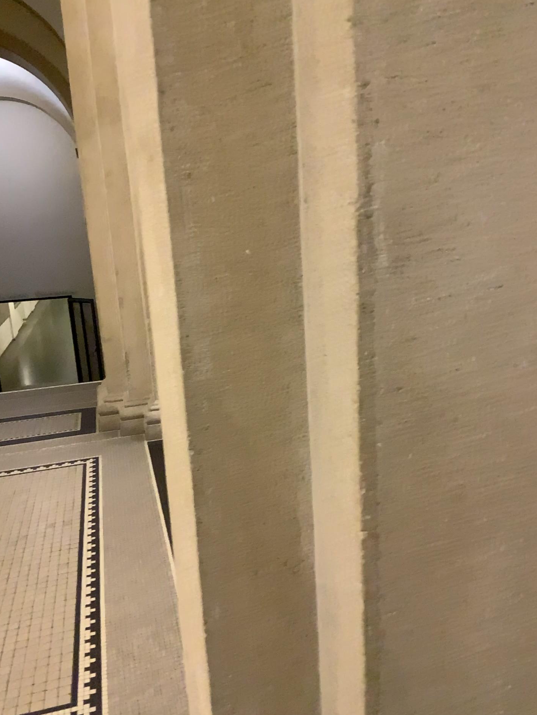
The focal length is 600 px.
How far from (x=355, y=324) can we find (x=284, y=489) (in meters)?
0.33

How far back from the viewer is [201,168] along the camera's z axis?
0.78m

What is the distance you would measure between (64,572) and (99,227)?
2603 millimetres

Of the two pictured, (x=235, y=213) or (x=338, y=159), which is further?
(x=235, y=213)

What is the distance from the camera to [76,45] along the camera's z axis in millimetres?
4282

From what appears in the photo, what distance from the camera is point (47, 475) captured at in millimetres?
3924

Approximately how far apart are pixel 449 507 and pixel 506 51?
1.82ft

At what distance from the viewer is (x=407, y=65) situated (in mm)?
649

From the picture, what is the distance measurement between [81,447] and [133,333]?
36.1 inches

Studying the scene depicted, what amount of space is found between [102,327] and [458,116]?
4.33 metres

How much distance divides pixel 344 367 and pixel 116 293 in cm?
406

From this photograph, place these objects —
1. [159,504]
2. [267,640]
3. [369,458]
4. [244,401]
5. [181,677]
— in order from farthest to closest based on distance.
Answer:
[159,504] → [181,677] → [267,640] → [244,401] → [369,458]

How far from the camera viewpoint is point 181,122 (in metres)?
0.77

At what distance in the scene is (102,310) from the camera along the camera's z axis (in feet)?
15.4

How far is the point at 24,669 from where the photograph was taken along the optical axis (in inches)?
87.1

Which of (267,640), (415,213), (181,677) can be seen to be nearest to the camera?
(415,213)

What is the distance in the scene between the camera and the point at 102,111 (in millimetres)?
4294

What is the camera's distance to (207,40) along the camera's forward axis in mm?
753

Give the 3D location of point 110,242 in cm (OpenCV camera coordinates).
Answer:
(-118, -86, 449)

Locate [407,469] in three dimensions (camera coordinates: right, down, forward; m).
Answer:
(0.17, 0.14, 0.76)

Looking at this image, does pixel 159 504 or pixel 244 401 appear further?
pixel 159 504

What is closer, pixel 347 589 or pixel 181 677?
pixel 347 589

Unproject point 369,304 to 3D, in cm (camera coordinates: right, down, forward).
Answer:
(12, -6, 70)
